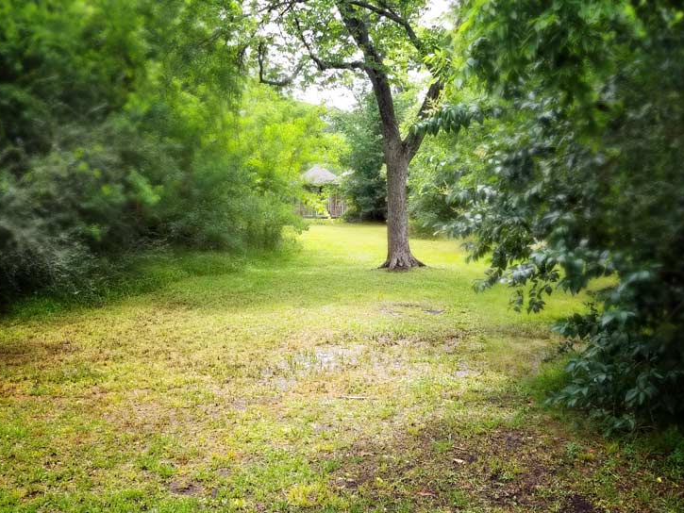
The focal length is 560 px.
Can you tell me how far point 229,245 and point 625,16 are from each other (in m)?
5.79

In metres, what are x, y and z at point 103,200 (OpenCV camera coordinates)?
(-0.65, -0.15, 1.50)

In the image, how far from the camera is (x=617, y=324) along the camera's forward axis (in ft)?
9.78

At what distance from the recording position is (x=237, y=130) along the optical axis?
108 inches

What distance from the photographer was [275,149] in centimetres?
1630

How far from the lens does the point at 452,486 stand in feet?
11.3

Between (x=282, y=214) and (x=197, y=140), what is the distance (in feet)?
45.4

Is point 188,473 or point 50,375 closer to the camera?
point 188,473

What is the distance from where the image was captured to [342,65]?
1283cm

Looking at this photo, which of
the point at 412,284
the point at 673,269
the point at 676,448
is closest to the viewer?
the point at 673,269

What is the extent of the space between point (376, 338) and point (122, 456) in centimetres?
401

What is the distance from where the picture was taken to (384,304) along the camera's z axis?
9.68 meters

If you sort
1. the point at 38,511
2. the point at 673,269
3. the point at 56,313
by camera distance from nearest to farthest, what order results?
the point at 673,269, the point at 38,511, the point at 56,313

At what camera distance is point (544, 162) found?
317cm

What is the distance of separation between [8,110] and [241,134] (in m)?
2.26

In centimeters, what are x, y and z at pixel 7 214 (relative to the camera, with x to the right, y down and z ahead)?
(-77, -10, 127)

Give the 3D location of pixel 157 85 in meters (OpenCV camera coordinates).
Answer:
(-0.56, -0.52, 1.68)

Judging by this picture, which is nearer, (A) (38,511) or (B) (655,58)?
(B) (655,58)

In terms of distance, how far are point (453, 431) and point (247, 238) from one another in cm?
935

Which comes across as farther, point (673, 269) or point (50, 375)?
point (50, 375)

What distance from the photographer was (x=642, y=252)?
1.56m

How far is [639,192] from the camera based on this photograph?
1537mm

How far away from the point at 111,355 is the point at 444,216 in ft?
58.3
